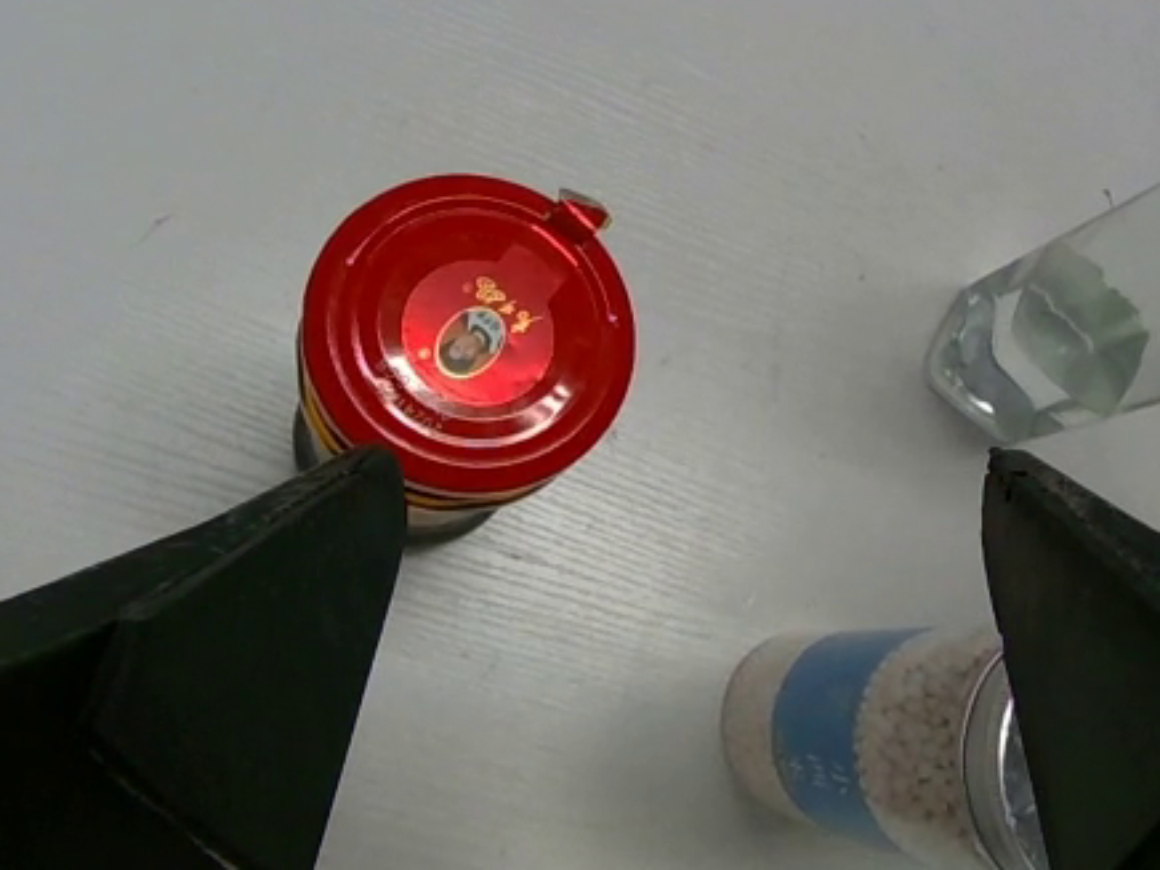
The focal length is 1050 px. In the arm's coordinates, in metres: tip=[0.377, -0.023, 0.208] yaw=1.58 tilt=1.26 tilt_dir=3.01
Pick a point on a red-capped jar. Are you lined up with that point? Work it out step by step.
Red-capped jar: at (464, 344)
Where the gripper would land, going straight down: (447, 603)
Gap right in the image ≈ -0.024 m
Gap up in the image ≈ 0.035 m
Image right, in the arm's axes = (cos(yaw), sin(yaw)) = (cos(1.58), sin(1.58)) = (-0.009, 1.000)
Image up, in the arm's axes = (-sin(yaw), cos(yaw)) = (-1.000, -0.009)
Move = gap right * image right + gap up * image up = -0.024 * (-0.009, 1.000) + 0.035 * (-1.000, -0.009) = (-0.035, -0.024) m
Target = tip + move = (0.377, -0.023) + (-0.035, -0.024) = (0.342, -0.047) m
Length of the move = sqrt((-0.035)^2 + (-0.024)^2) = 0.042 m
Lined up (within 0.02 m)? 0.042 >= 0.02, so no
